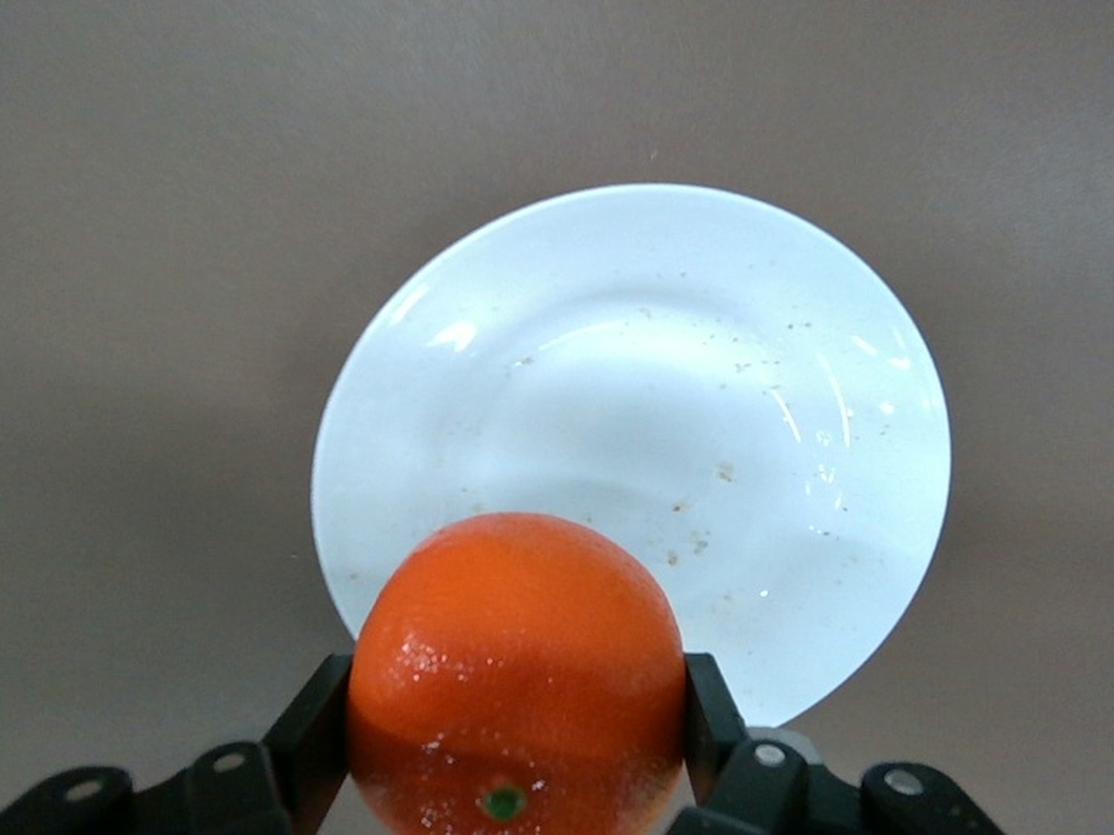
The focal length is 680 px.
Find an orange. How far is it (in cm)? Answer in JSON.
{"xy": [516, 691], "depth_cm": 12.8}
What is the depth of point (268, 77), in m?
0.216
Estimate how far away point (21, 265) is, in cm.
22.9
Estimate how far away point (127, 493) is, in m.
0.258
